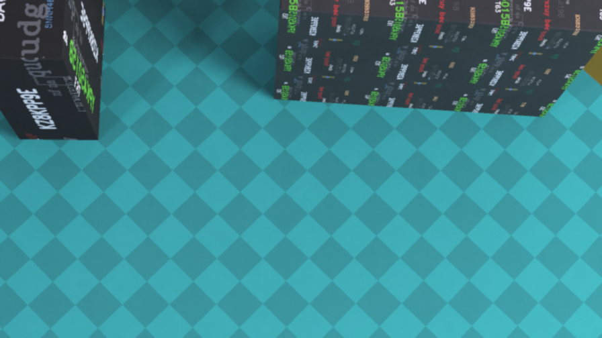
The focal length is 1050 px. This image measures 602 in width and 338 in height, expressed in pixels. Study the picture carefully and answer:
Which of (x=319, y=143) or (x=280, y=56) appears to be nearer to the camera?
(x=280, y=56)

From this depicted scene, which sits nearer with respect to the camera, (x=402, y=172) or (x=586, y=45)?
(x=586, y=45)

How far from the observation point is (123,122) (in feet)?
2.528

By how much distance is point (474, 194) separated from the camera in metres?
0.768

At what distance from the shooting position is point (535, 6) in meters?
0.641

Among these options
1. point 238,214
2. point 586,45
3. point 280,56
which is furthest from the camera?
point 238,214

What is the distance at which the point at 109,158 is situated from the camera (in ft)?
2.500

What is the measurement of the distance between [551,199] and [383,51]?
0.184 metres

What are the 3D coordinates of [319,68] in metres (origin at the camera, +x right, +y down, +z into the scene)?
(0.013, -0.069, 0.719)

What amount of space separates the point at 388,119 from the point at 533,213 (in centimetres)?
12.7

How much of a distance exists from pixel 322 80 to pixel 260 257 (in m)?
0.133

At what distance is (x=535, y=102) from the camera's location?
2.491 ft

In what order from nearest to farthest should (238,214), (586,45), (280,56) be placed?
(586,45) → (280,56) → (238,214)

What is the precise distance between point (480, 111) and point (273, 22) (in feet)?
0.556

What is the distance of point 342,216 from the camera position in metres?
0.758

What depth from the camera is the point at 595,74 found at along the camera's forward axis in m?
1.549

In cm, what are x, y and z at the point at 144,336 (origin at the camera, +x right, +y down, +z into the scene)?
(-10.9, 11.6, 72.7)

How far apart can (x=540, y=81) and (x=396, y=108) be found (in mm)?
114

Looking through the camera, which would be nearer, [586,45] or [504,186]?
[586,45]

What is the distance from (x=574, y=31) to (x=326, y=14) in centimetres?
15.2

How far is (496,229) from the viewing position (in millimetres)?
761

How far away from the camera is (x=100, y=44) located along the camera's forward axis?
77.0 centimetres

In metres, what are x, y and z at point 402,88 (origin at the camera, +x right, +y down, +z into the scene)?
(0.072, -0.057, 0.746)
